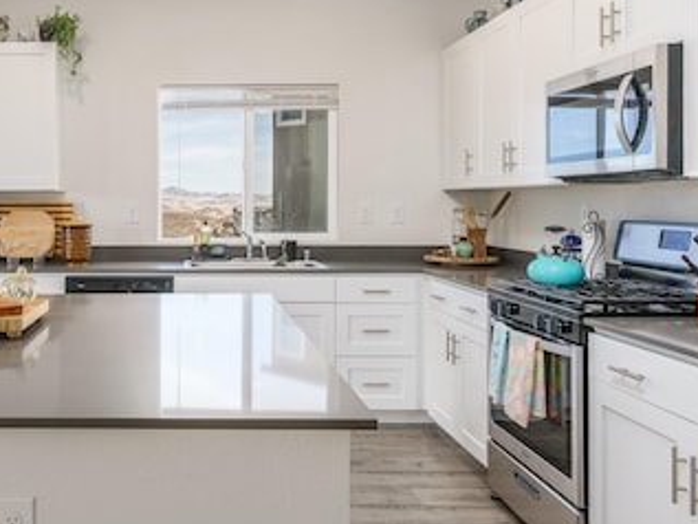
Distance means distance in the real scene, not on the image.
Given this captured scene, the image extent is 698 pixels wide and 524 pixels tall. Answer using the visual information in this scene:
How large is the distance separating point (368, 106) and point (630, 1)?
7.46 feet

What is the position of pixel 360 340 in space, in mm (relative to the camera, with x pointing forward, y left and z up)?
(4552, -46, -448)

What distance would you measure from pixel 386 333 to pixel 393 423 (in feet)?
1.83

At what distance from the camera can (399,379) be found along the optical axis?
15.2ft

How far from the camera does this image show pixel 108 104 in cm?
485

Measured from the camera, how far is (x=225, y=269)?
446 centimetres

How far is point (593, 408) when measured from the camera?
2.71 metres

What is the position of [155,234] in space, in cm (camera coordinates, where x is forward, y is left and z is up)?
(496, 127, 18)

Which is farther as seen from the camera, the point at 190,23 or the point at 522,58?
the point at 190,23

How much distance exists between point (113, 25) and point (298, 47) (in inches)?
47.2

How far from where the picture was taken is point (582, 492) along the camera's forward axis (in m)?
2.75

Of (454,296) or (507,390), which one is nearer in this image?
(507,390)

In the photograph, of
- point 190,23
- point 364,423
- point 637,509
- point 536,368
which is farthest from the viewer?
point 190,23

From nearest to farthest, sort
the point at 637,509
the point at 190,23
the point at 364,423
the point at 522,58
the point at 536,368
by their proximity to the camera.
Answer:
the point at 364,423 < the point at 637,509 < the point at 536,368 < the point at 522,58 < the point at 190,23

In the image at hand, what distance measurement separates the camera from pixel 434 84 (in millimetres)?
5226

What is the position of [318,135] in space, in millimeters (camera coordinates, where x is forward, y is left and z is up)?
(5169, 218, 831)

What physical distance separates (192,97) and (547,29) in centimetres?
227

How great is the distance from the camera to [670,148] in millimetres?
2782

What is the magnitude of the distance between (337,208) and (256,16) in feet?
4.40

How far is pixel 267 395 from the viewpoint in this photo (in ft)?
4.68

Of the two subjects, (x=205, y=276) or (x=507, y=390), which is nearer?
(x=507, y=390)

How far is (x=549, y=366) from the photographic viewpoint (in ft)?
9.67

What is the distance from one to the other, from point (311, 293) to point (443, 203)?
1.27 m
